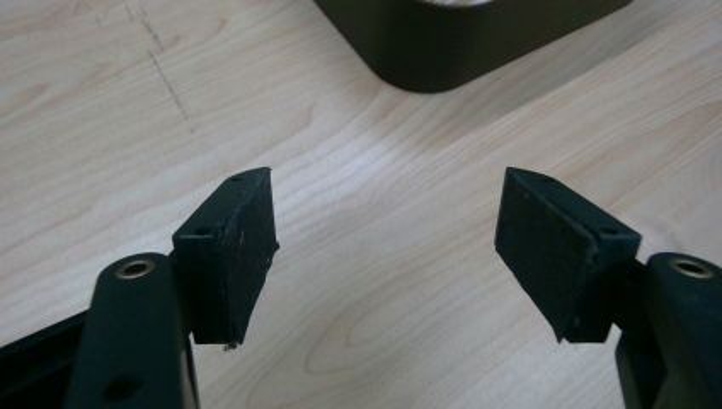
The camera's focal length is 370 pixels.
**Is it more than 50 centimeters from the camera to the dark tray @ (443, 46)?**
nope

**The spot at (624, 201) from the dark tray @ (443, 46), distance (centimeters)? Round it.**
14 centimeters

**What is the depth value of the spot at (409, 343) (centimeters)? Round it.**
17 centimeters

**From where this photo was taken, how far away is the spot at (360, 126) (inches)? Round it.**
9 inches

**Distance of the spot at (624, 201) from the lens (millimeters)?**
213 millimeters

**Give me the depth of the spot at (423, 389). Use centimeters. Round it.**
17 centimeters

